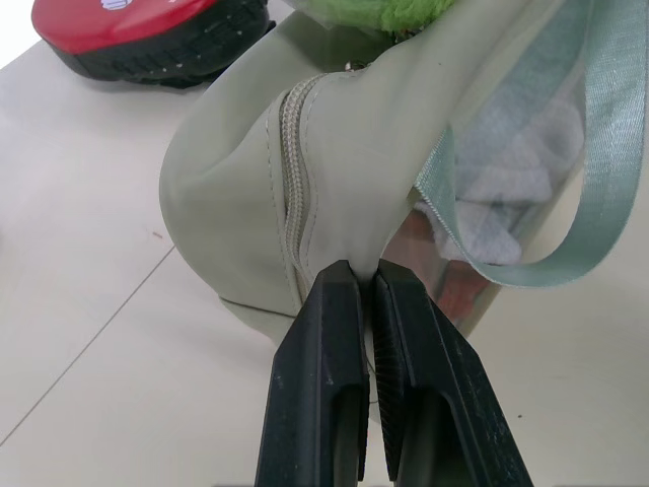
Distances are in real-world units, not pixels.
I'm wondering how far the point at (151,291) is from the point at (431,124).

Around 24.3 cm.

closer to camera: the point at (187,135) or the point at (373,241)?

The point at (373,241).

Does the point at (74,309) appear deeper in the image than the point at (134,51)? Answer yes or no.

No.

Which is more close to camera, the point at (151,291) or the point at (439,112)?

The point at (439,112).

Distance of the point at (431,124) from the lens?

Around 8.7 cm.

how far is the point at (439,112) from the point at (74,309) in real life

Around 28.9 cm.

what's the real distance the point at (373,241) to the point at (134,51)

Around 35.4 cm.

